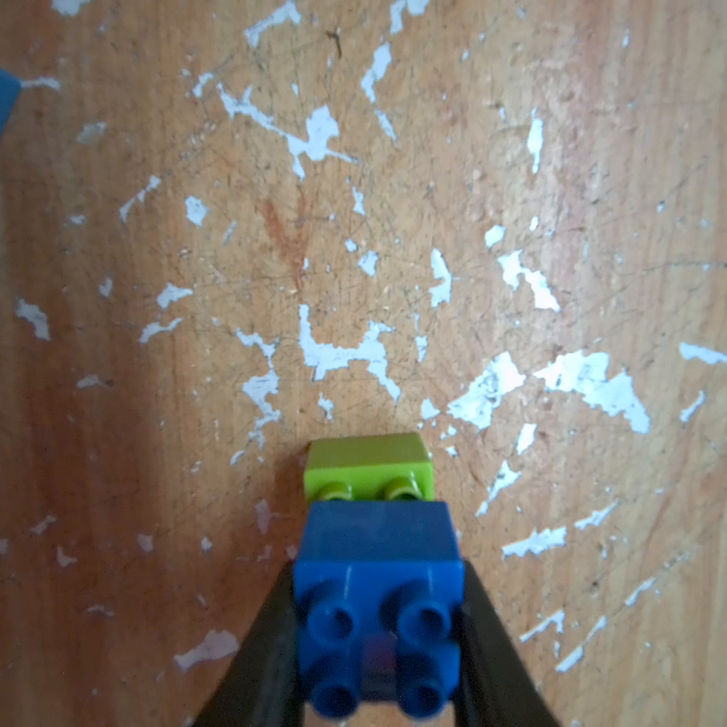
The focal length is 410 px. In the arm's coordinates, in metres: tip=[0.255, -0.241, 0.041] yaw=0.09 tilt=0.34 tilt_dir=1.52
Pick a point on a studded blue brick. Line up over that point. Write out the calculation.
Studded blue brick: at (378, 547)
Going straight down, the gripper lands at: (378, 582)
Offset right in the image ≈ 0.000 m
Offset up in the image ≈ 0.017 m
Image right, in the arm's axes = (cos(yaw), sin(yaw)) = (cos(0.09), sin(0.09)) = (0.996, 0.090)
Image up, in the arm's axes = (-sin(yaw), cos(yaw)) = (-0.090, 0.996)
Move = offset right × image right + offset up × image up = 0.000 × (0.996, 0.090) + 0.017 × (-0.090, 0.996) = (-0.002, 0.017) m
Goal = tip + move = (0.255, -0.241) + (-0.002, 0.017) = (0.253, -0.224) m
Distance to move = √((-0.002)² + 0.017²) = 0.017 m
Lined up already (within 0.02 m)? 0.017 < 0.02, so yes
